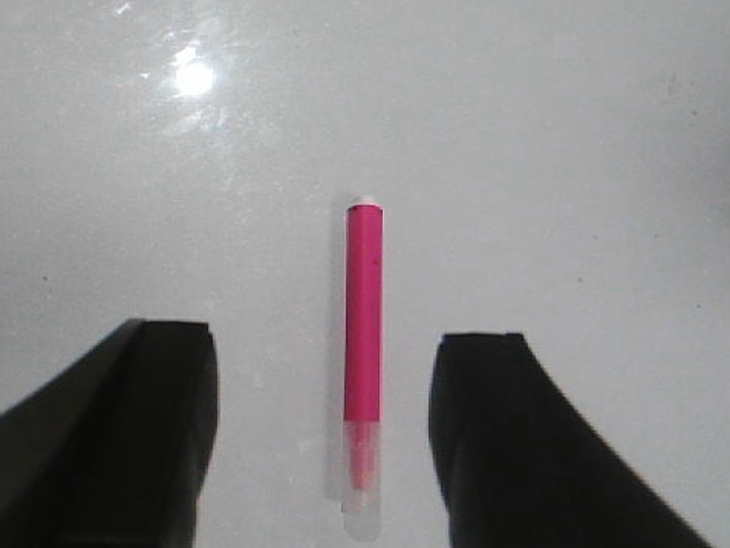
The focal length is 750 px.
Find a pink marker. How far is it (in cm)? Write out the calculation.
Pixel: (361, 352)
Edge pixels: (360, 538), (365, 198)
Span in pixels = √((365 − 360)² + (538 − 198)²) = 340 px
Physical span ≈ 14.0 cm
Distance = focal length × physical span ÷ span in pixels = 750 × 14.0 ÷ 340 = 30.9 cm
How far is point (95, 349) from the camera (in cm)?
10.6
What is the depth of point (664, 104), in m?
0.371
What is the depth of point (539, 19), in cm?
38.2
